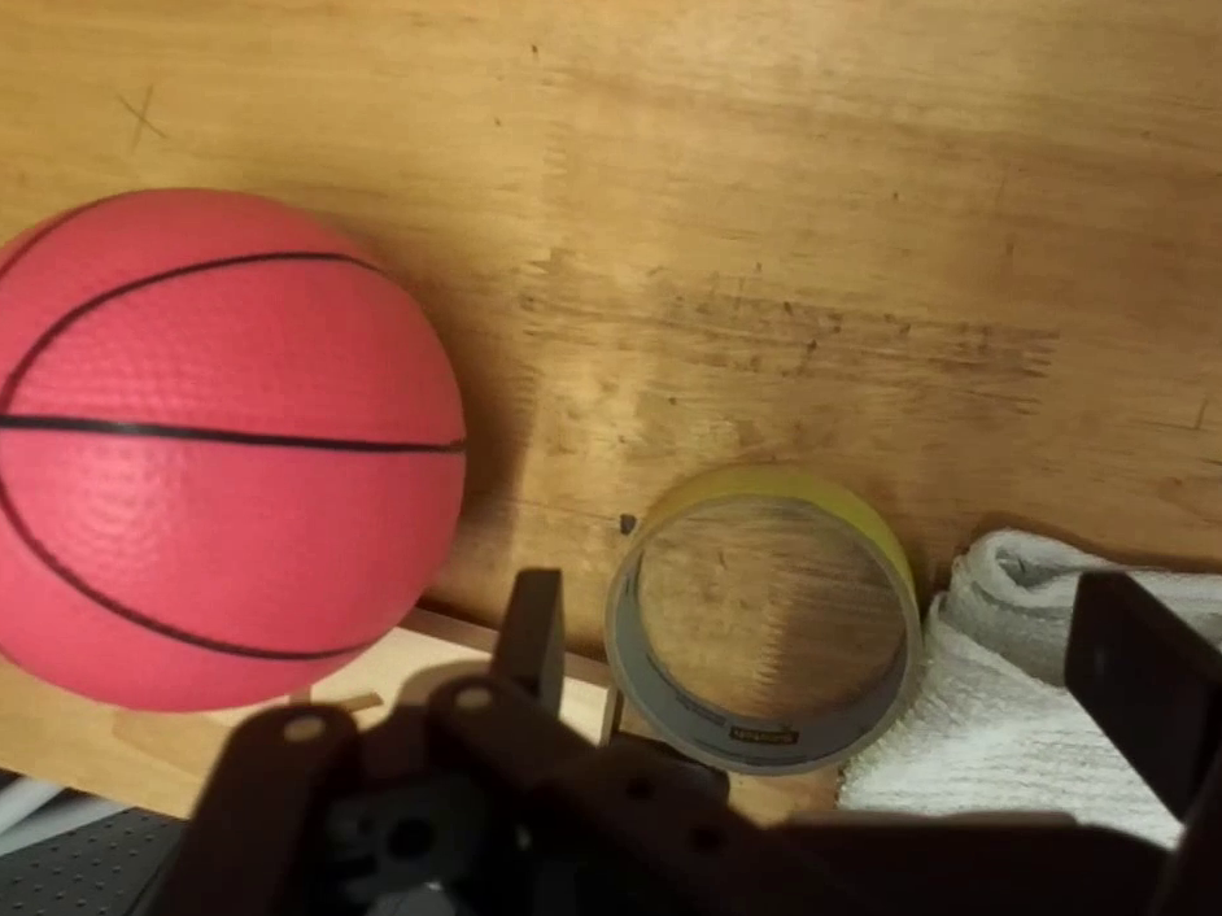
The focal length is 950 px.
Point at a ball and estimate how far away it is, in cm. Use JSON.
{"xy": [183, 448], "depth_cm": 17.0}
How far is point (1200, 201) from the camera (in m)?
0.209
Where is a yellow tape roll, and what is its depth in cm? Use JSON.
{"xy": [767, 740], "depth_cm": 26.6}
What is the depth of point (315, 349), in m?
0.184
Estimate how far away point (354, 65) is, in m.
0.243
